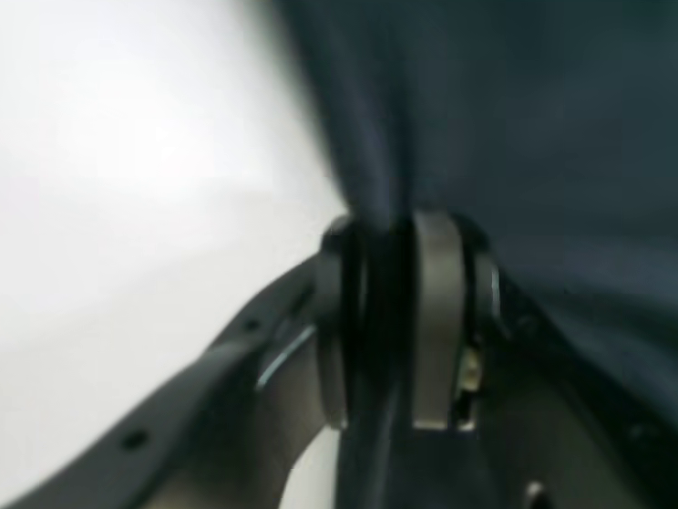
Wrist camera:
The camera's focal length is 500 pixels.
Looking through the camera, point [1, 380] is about 122 millimeters away.
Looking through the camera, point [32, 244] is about 113 millimeters away.
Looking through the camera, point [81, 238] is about 113 millimeters away.
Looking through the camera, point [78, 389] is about 123 millimeters away.
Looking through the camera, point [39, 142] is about 108 millimeters away.
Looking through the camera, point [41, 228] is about 112 millimeters away.
